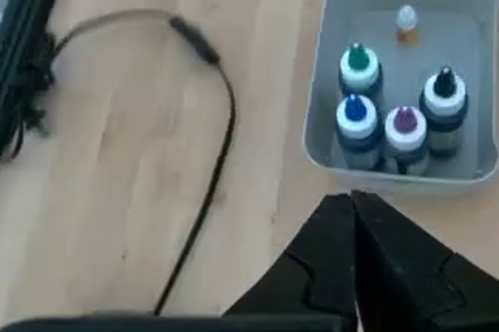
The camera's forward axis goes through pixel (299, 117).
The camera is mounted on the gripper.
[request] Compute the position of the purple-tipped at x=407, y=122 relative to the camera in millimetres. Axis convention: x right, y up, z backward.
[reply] (71, -3, -329)
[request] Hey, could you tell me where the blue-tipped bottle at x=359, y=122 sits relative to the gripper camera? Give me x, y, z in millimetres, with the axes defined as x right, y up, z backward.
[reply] (41, -4, -339)
